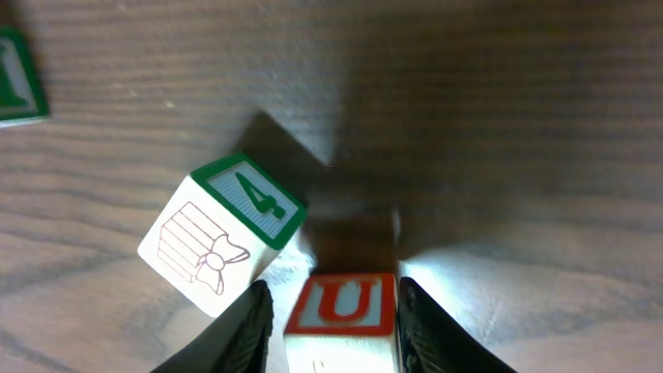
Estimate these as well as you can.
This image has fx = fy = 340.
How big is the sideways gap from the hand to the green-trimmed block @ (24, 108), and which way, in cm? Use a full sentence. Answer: Seen from the wrist camera, the green-trimmed block @ (24, 108) is offset from the fingertips by 10.2 centimeters to the left.
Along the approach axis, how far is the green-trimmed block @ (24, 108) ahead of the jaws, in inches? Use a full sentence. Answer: Looking down the gripper's axis, the fingertips are behind the green-trimmed block @ (24, 108) by 1.5 inches.
